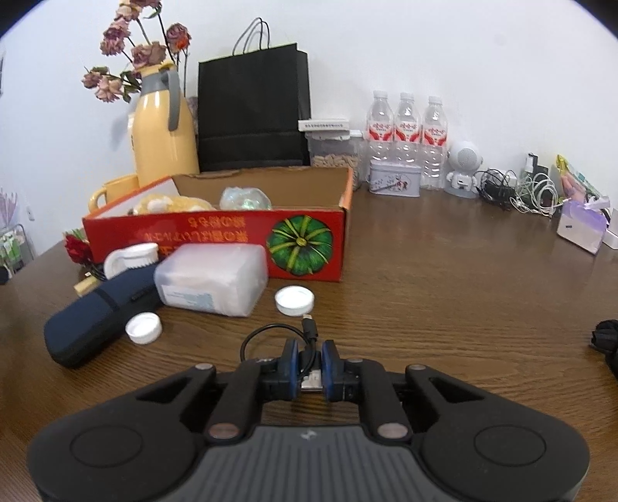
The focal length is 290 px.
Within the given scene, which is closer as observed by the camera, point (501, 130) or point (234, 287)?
point (234, 287)

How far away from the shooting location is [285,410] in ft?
0.497

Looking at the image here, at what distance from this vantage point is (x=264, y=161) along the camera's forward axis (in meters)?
0.580

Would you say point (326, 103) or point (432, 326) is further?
point (326, 103)

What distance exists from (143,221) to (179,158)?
1.011ft

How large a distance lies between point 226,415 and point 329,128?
527 millimetres

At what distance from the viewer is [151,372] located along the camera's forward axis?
171 millimetres

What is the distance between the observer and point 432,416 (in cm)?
6.2

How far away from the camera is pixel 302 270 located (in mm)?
263

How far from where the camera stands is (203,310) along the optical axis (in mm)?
222

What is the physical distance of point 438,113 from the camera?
1.690 ft

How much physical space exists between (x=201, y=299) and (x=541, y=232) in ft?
1.792

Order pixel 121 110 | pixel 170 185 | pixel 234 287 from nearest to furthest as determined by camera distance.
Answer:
1. pixel 234 287
2. pixel 170 185
3. pixel 121 110

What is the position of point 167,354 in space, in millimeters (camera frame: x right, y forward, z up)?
(-104, 187, -55)

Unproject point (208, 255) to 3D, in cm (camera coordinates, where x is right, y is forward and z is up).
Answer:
(-8.6, 23.4, 1.9)

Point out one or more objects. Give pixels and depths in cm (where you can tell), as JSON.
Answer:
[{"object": "black cable", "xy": [309, 329]}, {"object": "white cap", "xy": [294, 300], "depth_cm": 22.5}]

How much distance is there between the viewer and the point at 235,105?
533 mm

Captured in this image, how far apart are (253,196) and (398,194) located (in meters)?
0.320
